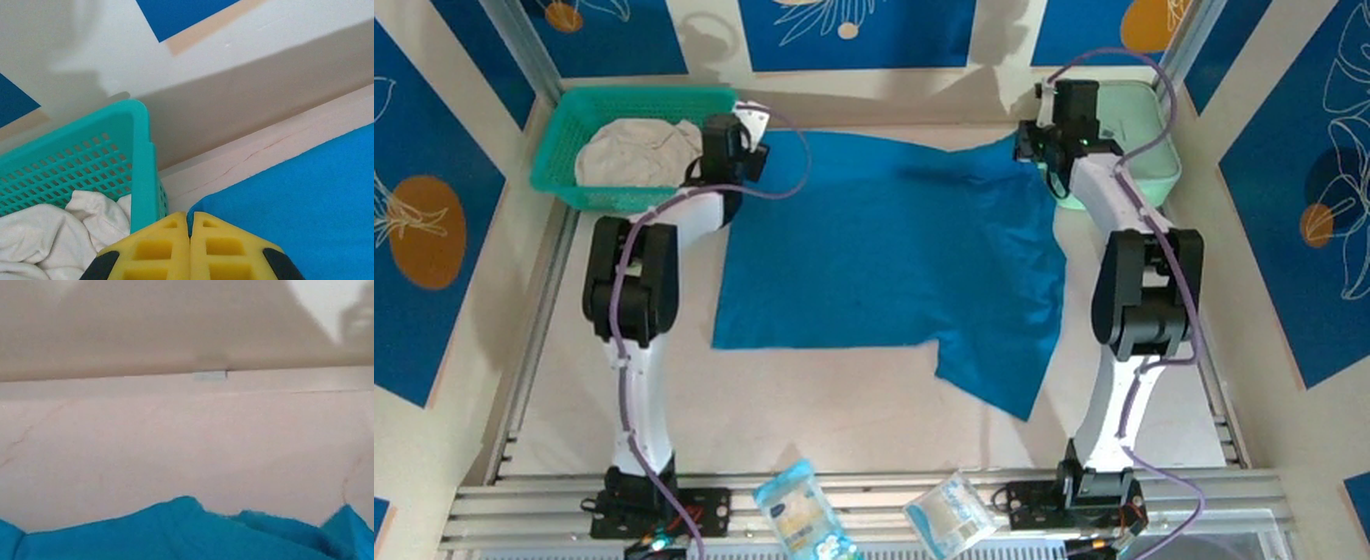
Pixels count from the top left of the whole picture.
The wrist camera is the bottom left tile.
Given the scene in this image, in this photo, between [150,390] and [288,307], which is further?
[150,390]

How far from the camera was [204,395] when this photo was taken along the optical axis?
32.2 cm

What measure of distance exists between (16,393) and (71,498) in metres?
0.099

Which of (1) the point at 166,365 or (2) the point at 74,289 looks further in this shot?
(1) the point at 166,365

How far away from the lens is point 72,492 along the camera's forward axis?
306mm

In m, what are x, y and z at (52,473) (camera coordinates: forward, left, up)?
(0.317, 0.084, -0.034)

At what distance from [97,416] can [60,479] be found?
48 millimetres

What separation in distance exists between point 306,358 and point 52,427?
6.97 inches

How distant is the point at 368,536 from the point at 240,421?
108 mm

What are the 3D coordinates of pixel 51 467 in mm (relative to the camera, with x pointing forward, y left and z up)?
(319, 85, -31)

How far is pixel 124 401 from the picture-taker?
334mm

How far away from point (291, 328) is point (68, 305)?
0.140 meters

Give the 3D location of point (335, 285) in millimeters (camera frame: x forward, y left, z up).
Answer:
(274, -86, 78)

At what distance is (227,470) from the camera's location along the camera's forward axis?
0.289 metres

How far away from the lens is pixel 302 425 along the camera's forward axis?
292 millimetres

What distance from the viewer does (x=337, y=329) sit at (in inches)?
11.92

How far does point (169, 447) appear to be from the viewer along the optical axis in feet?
1.006

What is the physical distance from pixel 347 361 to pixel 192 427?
116 millimetres

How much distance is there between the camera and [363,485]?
26.3 cm

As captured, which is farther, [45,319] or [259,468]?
[45,319]

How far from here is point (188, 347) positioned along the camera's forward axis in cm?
33.7
